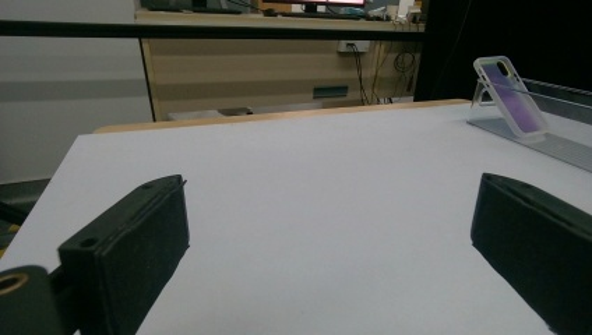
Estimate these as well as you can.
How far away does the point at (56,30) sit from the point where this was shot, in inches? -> 35.0
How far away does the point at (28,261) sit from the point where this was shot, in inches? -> 7.9
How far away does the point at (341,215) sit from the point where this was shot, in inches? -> 10.4
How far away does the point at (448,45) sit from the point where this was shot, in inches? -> 54.7
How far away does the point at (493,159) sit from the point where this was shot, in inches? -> 15.1
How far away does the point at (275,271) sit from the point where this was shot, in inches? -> 8.1
